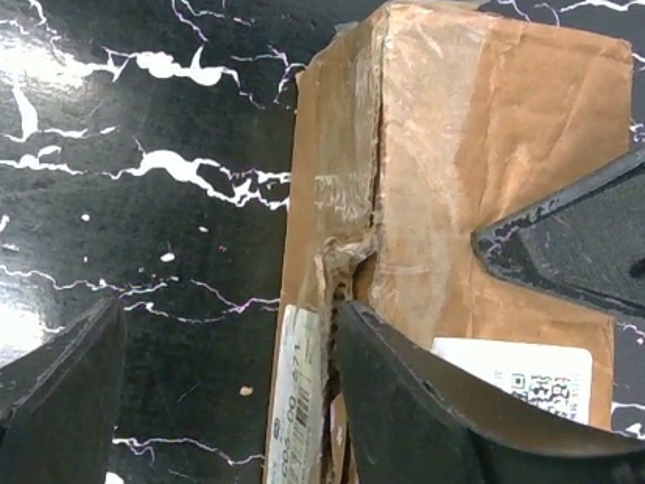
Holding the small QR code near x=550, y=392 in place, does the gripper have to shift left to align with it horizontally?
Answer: no
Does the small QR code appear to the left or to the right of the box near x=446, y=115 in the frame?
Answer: right
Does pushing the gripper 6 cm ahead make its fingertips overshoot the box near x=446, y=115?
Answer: yes
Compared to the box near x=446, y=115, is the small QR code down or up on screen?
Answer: down
